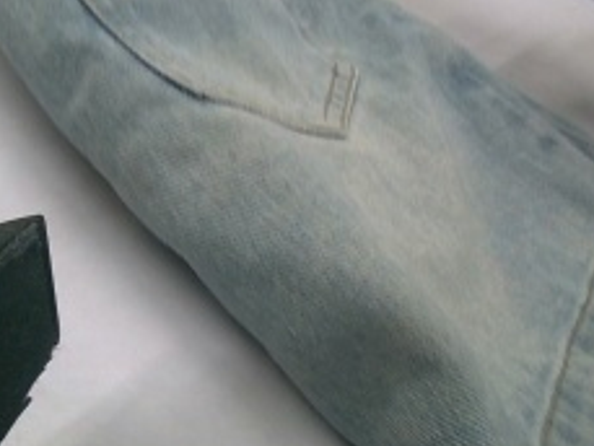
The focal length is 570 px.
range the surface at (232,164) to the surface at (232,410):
0.066 m
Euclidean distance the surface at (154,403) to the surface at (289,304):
0.041 m
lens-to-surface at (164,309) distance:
0.146 m
